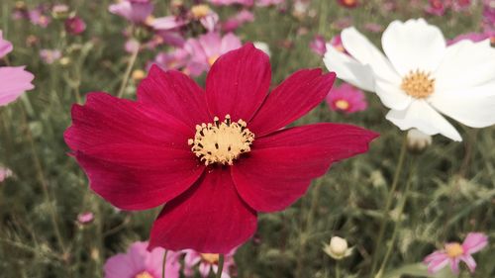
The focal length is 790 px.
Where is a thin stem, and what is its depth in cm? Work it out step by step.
Position in the image: (388, 205)
Edges: (369, 276), (406, 136)
Span in the image = √((406 - 369)² + (276 - 136)²) = 145 px
True span ≈ 4.4 cm
Depth = focal length · true span / span in the image = 790 · 4.4 / 145 = 24.0 cm
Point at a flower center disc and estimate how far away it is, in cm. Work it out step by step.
Position in the image: (221, 140)
Edges: (191, 147), (253, 135)
Span in the image = √((253 - 191)² + (147 - 135)²) = 63 px
True span ≈ 1.7 cm
Depth = focal length · true span / span in the image = 790 · 1.7 / 63 = 21.3 cm
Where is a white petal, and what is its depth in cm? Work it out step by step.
Position in the image: (423, 120)
Edges: (390, 110), (461, 138)
Span in the image = √((461 - 390)² + (138 - 110)²) = 76 px
True span ≈ 2.3 cm
Depth = focal length · true span / span in the image = 790 · 2.3 / 76 = 23.9 cm
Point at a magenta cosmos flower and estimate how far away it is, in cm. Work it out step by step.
Position in the image: (210, 147)
Edges: (79, 162), (373, 133)
Span in the image = √((373 - 79)² + (162 - 133)²) = 295 px
True span ≈ 7.7 cm
Depth = focal length · true span / span in the image = 790 · 7.7 / 295 = 20.6 cm
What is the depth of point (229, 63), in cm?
23.2
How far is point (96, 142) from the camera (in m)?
0.202
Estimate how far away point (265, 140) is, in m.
0.219
